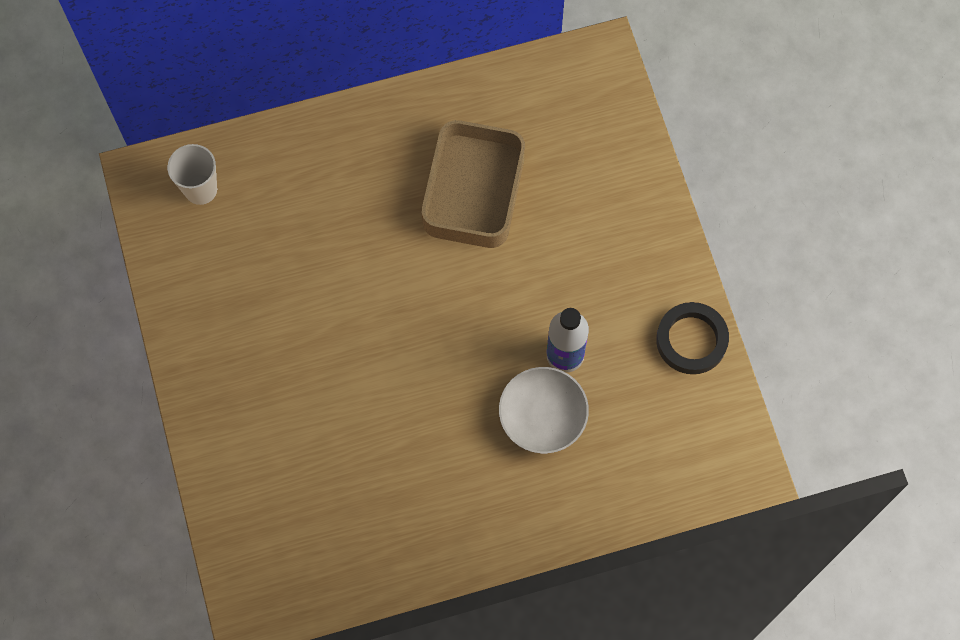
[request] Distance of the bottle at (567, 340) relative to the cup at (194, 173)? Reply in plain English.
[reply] The straight-line distance between the cup at (194, 173) and the bottle at (567, 340) is 2 feet.
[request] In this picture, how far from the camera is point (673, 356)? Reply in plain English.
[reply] Along the camera's viewing axis, point (673, 356) is 9 feet out.
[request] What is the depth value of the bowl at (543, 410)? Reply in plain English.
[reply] The bowl at (543, 410) is at a depth of 9 feet.
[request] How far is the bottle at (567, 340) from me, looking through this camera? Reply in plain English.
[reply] The distance from the camera to the bottle at (567, 340) is 8 feet.
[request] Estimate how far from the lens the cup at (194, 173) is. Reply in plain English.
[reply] From where the picture was taken, the cup at (194, 173) is about 9 feet away.
